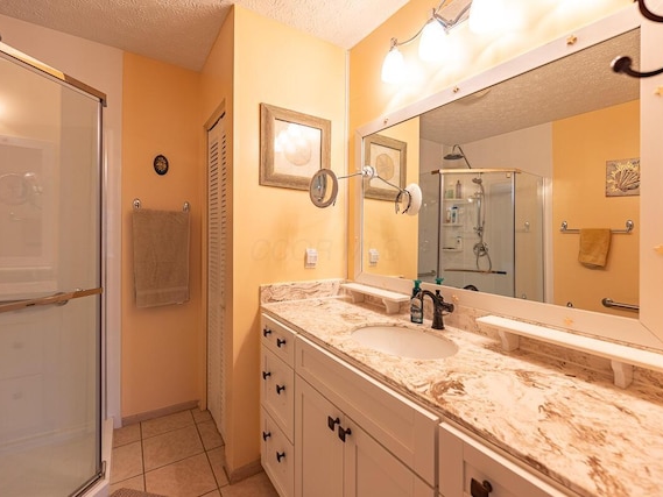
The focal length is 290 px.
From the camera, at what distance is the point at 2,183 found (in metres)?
1.29

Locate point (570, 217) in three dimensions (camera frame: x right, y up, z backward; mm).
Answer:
(729, 96, -916)

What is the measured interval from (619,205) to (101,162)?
6.79 feet

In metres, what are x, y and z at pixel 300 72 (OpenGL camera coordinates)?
(-0.18, 0.97, -1.62)

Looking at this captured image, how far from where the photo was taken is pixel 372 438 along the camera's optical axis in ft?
2.56

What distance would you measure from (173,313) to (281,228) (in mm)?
1112

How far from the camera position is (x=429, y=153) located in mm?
1351

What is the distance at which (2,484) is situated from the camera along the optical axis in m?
1.23

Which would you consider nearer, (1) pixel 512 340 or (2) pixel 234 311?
(1) pixel 512 340

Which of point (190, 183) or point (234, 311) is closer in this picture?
point (234, 311)

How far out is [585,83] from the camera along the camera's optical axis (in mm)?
889

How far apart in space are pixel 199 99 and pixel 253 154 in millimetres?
1027

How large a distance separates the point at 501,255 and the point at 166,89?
2.29m

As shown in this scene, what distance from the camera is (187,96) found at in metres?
2.06

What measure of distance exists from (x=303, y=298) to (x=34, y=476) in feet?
4.75

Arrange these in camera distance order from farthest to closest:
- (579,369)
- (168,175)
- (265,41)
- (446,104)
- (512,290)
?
(168,175), (265,41), (446,104), (512,290), (579,369)

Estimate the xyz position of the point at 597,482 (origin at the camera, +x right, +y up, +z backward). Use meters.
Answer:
(0.38, -0.34, -0.43)

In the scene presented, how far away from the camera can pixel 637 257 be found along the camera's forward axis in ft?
2.54

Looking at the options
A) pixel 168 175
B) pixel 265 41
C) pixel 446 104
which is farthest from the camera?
pixel 168 175

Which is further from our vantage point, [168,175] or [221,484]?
[168,175]

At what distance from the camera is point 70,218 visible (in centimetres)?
143

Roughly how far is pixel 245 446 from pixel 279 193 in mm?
1320

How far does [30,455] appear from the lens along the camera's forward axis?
1331 mm
